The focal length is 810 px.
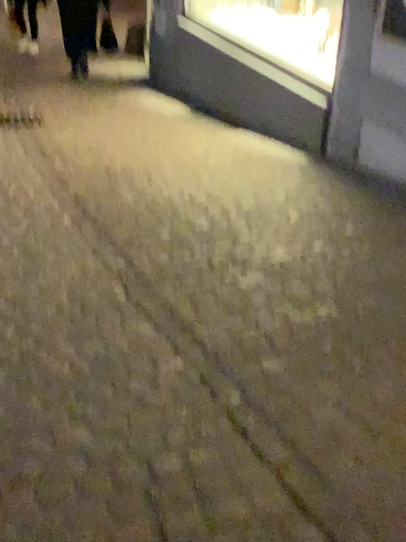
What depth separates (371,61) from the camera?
4465 millimetres

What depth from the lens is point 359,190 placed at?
393cm

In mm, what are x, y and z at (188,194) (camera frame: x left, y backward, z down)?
(68, -3849, -366)

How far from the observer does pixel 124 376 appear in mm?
2516

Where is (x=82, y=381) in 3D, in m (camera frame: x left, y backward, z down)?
(0.37, -2.49, 0.34)

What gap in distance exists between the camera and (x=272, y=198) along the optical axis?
3.74 m

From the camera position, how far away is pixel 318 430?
2266 mm

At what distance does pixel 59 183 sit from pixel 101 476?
2.25 metres

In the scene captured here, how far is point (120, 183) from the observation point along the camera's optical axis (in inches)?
158

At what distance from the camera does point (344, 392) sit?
2.46 meters

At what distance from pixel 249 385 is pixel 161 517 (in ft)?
2.24

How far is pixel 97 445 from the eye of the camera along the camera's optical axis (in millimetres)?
2155

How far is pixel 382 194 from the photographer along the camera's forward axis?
3891mm

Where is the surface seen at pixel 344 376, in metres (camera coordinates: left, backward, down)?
(-0.44, -2.54, 0.33)
